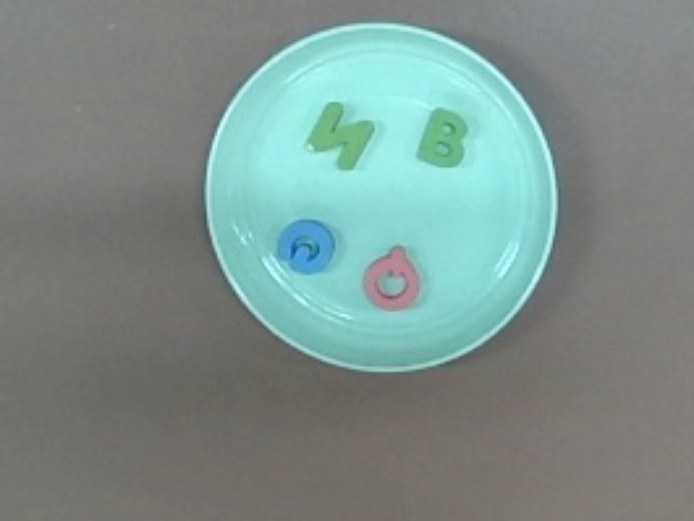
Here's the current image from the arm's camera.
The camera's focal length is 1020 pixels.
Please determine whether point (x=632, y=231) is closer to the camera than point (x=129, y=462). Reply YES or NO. YES
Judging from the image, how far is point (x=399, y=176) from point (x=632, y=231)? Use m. approx. 0.139 meters
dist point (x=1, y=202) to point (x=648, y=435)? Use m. approx. 0.414 meters
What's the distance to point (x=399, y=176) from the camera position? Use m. approx. 0.591 meters
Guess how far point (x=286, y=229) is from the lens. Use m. approx. 0.607 meters
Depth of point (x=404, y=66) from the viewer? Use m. approx. 0.577 meters
